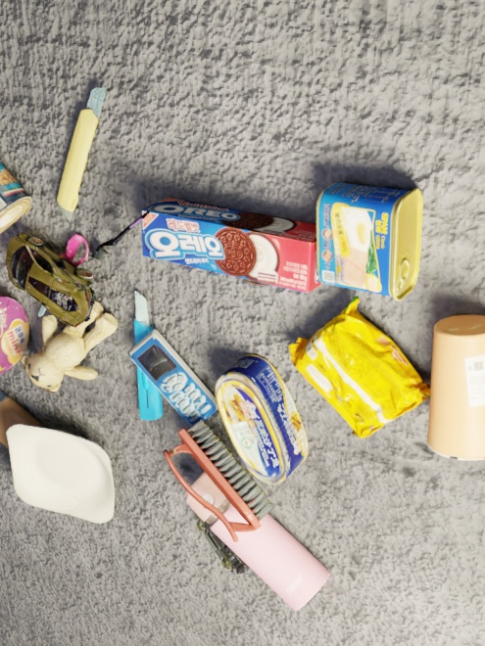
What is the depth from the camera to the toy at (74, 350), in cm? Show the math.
Edges: (94, 302), (55, 392)
Physical size across the line of sight ≈ 12.7 cm
Apparent size = √((94 - 55)² + (392 - 302)²) = 98 px
Focal length ≈ 900 px
Depth = focal length × physical size / apparent size = 900 × 12.7 / 98 = 116.6 cm
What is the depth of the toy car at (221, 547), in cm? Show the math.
Edges: (197, 519), (244, 572)
Physical size across the line of sight ≈ 9.3 cm
Apparent size = √((244 - 197)² + (572 - 519)²) = 71 px
Depth = focal length × physical size / apparent size = 900 × 9.3 / 71 = 117.9 cm
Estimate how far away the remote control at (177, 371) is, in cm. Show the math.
Edges: (140, 340), (208, 418)
Physical size across the line of sight ≈ 12.7 cm
Apparent size = √((208 - 140)² + (418 - 340)²) = 103 px
Depth = focal length × physical size / apparent size = 900 × 12.7 / 103 = 111.0 cm
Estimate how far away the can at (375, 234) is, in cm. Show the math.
Edges: (369, 185), (369, 292)
Physical size across the line of sight ≈ 10.1 cm
Apparent size = 292 - 185 = 107 px
Depth = focal length × physical size / apparent size = 900 × 10.1 / 107 = 85.0 cm
